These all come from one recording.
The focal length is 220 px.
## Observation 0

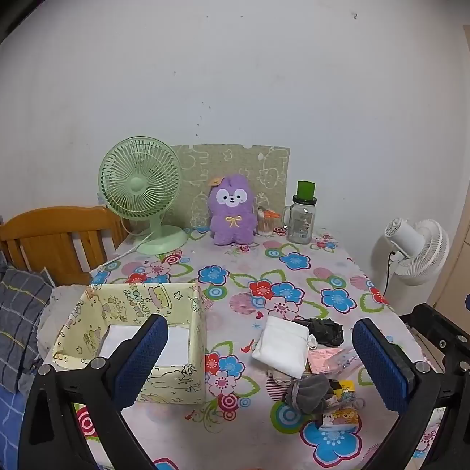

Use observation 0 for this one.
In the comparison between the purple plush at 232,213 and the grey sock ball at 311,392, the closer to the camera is the grey sock ball.
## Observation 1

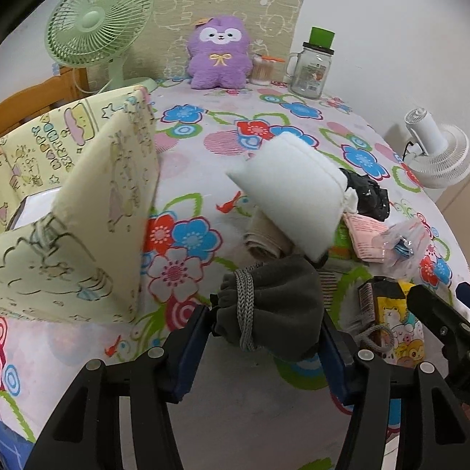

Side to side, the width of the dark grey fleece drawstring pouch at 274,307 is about 5.1 centimeters.
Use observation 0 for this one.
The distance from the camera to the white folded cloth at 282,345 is 27.1 centimeters.
